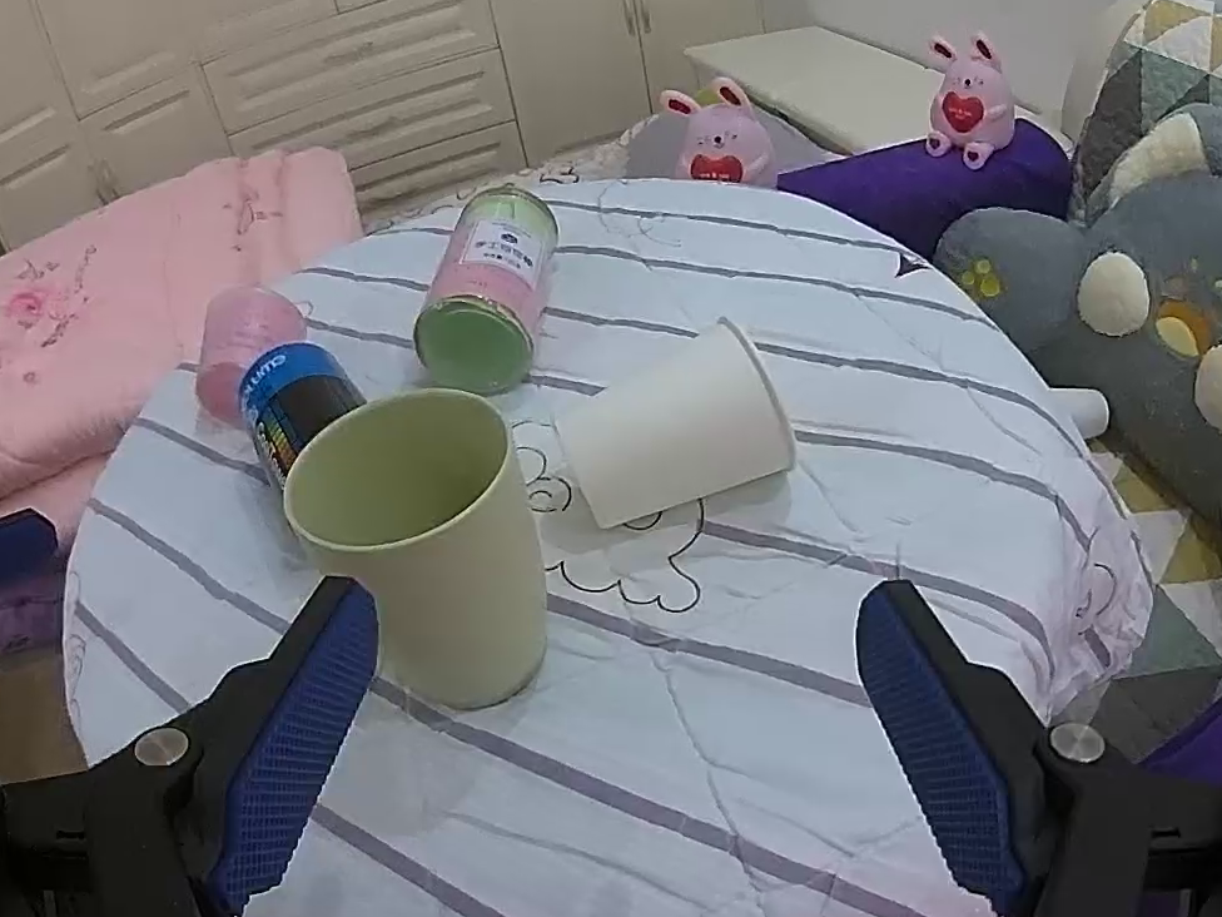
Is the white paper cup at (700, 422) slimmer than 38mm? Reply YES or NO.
NO
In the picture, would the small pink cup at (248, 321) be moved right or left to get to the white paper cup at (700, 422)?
right
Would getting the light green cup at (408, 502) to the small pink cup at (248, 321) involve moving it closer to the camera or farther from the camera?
farther
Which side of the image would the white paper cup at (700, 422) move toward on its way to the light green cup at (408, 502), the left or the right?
left
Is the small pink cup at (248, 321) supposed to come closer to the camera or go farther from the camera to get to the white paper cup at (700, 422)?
closer
